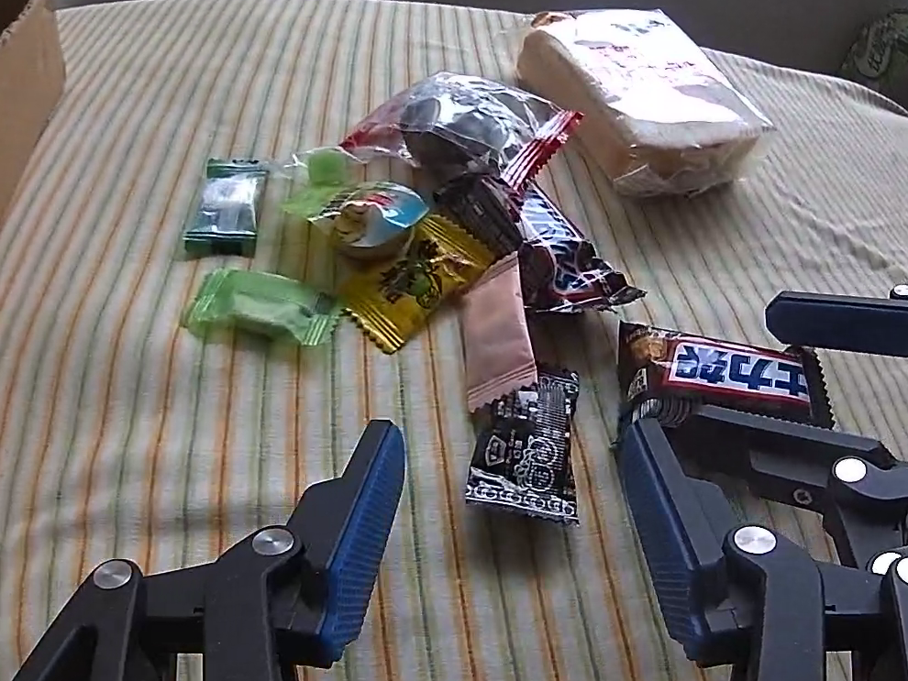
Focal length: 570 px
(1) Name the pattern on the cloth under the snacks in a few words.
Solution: Thin coloured stripes
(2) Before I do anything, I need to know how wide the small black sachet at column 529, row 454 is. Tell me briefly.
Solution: The estimated width of the small black sachet at column 529, row 454 is 24 millimeters.
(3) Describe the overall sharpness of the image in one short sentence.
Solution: The image is fairly clear but a little soft and grainy.
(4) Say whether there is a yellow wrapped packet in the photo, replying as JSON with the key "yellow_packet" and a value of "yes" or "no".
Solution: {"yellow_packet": "yes"}
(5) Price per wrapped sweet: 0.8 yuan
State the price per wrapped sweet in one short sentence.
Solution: Each wrapped sweet costs 0.8 yuan.
